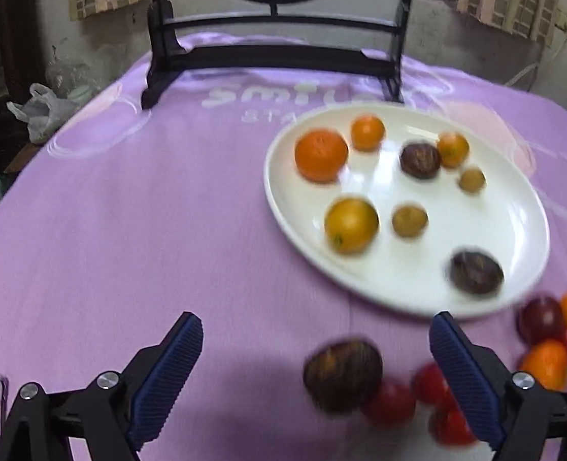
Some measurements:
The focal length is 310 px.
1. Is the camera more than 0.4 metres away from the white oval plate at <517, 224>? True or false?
False.
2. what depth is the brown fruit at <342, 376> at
About 0.145 metres.
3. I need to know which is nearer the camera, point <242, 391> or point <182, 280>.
Point <242, 391>.
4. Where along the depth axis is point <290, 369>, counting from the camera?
About 0.175 metres.
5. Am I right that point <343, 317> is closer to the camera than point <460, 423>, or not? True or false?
False.
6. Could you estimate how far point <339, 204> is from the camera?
About 0.206 metres.
